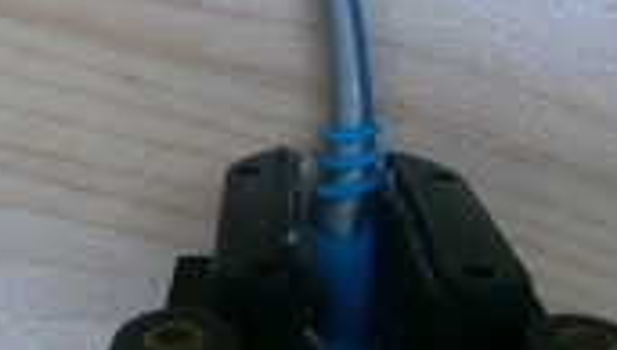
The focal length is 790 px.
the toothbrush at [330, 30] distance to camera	107 mm
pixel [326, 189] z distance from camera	92 mm
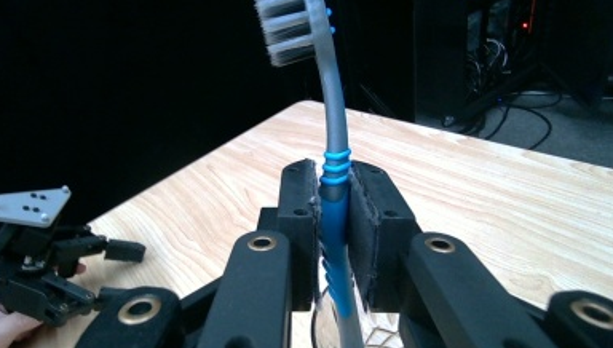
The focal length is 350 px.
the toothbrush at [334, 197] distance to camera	97 mm
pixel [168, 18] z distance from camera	814 mm
